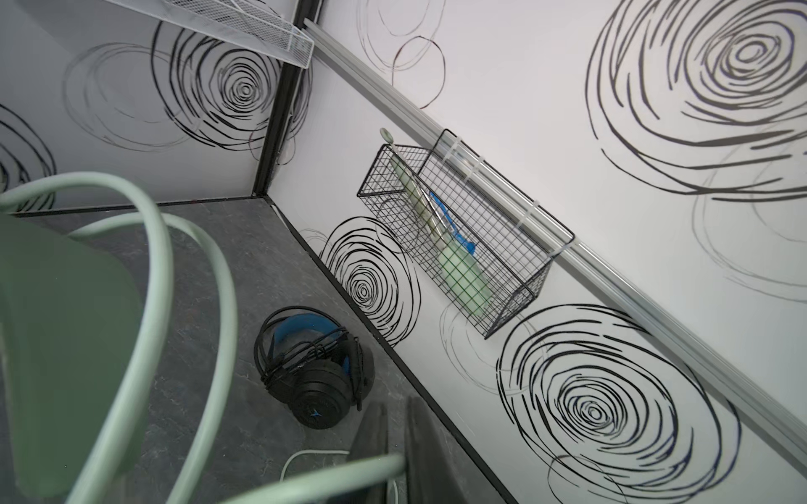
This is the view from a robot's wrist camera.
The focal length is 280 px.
Measured sideways from the fingers, the position of the black headphones located at (314, 375) is 0.12 m to the left.
The axial distance from the jaws to the black headphones located at (314, 375) is 0.24 m.
